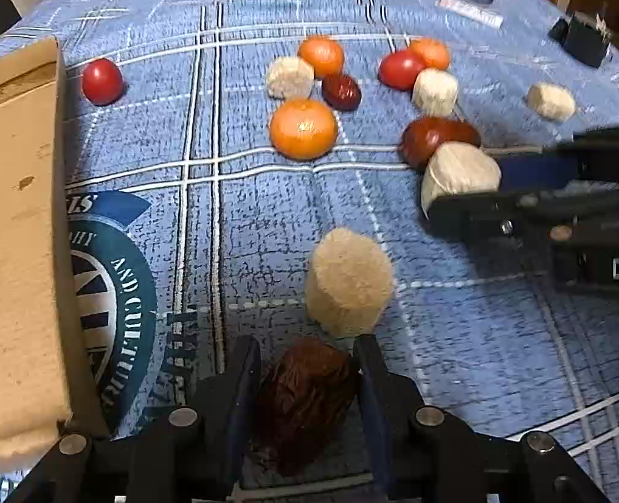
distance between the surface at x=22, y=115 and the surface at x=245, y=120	19 cm.
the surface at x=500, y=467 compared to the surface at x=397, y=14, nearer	The surface at x=500, y=467.
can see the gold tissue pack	No.
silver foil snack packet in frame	No.
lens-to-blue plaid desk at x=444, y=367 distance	13 cm.
